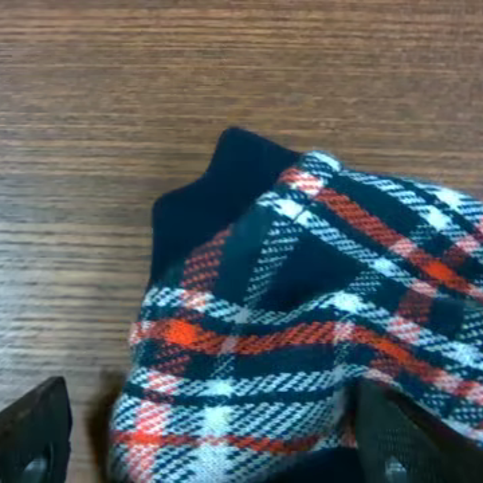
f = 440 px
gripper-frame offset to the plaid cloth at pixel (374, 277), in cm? right by 3.7 cm, up by 1.9 cm, forward by 2.1 cm
